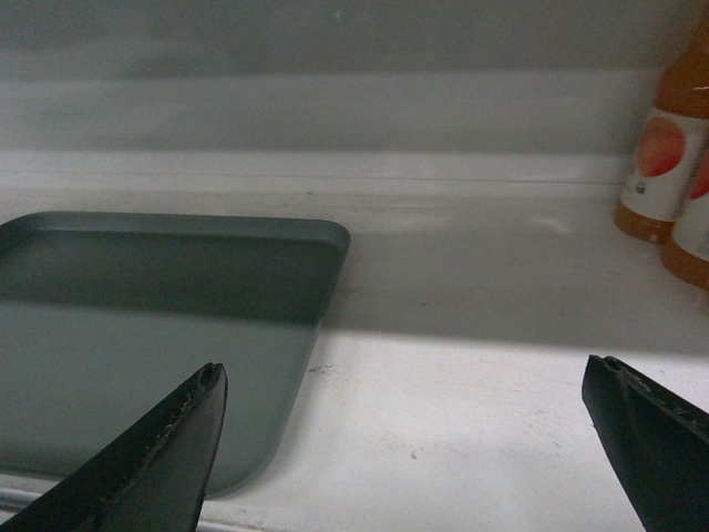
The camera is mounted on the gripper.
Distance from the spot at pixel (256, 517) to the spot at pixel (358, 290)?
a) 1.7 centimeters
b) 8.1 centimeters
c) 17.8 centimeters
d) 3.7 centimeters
c
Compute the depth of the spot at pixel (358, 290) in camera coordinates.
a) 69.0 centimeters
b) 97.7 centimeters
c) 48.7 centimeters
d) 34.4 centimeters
d
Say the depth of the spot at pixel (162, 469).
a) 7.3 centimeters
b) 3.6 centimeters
a
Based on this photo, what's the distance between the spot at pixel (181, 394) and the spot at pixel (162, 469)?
1.5 centimeters.
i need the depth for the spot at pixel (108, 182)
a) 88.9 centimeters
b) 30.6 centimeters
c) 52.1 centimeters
c
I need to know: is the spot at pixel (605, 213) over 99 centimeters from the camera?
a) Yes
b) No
b
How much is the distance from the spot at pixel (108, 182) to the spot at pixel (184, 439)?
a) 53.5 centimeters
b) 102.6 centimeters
a
